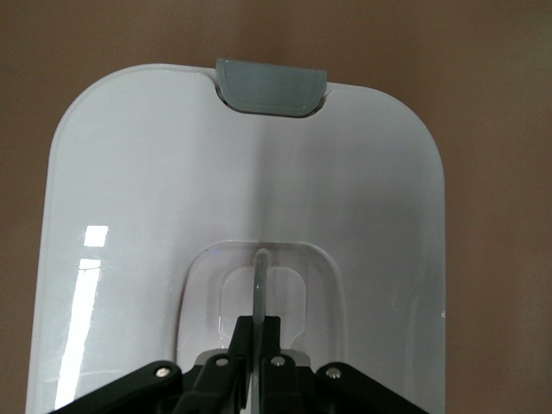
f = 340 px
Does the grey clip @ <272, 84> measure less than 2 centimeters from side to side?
no

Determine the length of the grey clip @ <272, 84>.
About 6.8 centimeters.

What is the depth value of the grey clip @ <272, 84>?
The depth is 20.9 centimeters.

